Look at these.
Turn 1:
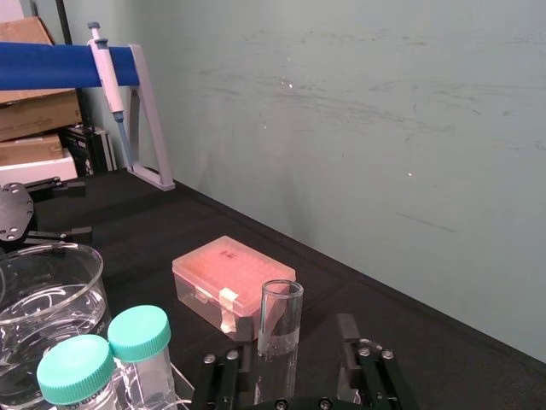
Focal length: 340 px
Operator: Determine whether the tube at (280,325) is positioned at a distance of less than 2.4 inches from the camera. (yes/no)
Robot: No
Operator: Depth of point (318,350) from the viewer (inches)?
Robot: Around 13.4 inches
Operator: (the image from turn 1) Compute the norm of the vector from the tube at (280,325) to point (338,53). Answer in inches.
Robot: Around 26.5 inches
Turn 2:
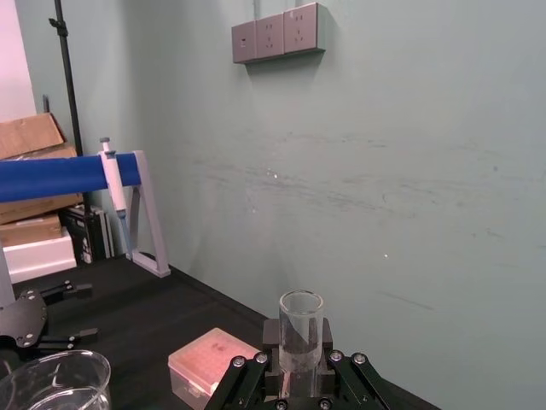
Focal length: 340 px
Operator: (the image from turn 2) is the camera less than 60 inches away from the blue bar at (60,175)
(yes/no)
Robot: Yes
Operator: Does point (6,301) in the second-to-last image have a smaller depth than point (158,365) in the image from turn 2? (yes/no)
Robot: Yes
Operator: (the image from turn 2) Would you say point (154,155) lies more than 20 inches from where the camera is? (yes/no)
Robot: Yes
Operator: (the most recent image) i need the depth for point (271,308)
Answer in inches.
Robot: Around 40.1 inches
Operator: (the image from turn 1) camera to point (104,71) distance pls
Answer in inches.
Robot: Around 22.5 inches
